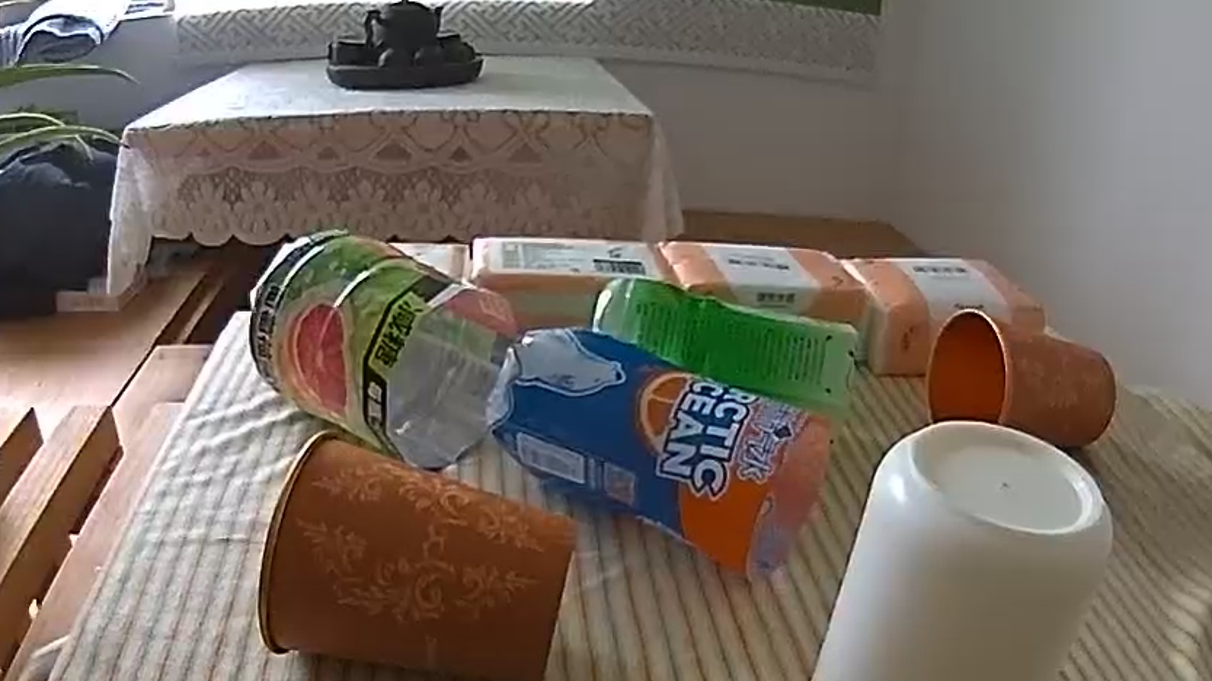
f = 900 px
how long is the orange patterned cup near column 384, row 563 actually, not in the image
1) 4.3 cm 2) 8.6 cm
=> 2
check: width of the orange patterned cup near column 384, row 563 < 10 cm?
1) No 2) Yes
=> 2
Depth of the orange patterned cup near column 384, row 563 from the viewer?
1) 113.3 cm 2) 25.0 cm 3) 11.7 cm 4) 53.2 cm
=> 2
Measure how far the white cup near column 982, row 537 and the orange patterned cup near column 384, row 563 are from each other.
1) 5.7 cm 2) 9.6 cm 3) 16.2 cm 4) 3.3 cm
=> 3
